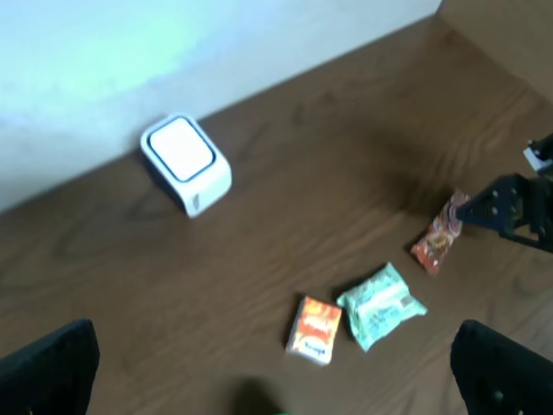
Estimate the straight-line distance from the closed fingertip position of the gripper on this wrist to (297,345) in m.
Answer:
0.40

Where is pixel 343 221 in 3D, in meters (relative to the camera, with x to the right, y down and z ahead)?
(0.107, 0.023, 0.602)

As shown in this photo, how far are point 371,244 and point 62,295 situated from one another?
443 mm

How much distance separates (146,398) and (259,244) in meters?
0.24

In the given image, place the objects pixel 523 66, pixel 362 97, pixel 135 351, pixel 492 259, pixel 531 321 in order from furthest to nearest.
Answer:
pixel 523 66 > pixel 362 97 > pixel 492 259 > pixel 531 321 > pixel 135 351

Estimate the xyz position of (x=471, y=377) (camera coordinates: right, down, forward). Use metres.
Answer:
(0.045, 0.040, 0.087)

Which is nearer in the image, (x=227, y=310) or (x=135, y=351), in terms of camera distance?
(x=135, y=351)

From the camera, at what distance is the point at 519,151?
754 mm

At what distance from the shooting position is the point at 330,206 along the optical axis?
2.006 feet

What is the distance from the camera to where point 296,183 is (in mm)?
623

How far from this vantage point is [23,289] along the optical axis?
1.551 feet

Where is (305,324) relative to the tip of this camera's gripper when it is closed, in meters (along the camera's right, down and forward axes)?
(0.039, 0.116, 0.385)

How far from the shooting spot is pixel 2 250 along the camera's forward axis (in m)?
0.49

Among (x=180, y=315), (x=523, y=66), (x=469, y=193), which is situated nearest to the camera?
(x=180, y=315)

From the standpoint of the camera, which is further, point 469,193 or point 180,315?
point 469,193

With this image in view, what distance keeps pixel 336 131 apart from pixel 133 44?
0.38 m

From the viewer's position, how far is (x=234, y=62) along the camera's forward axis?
0.61 metres

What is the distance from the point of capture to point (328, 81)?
0.76m

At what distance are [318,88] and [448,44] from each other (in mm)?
398

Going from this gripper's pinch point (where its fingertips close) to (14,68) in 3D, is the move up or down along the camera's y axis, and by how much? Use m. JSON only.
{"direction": "up", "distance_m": 0.181}

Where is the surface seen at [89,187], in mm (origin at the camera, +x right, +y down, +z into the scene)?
(-282, -30, 558)

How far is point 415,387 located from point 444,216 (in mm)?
279

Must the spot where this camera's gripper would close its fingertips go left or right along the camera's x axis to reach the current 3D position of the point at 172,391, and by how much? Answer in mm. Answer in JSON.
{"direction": "left", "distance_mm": 123}

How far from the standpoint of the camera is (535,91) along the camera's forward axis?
863mm

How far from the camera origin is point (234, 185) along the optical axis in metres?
0.60

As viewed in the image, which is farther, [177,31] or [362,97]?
[362,97]

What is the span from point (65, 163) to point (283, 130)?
1.168 feet
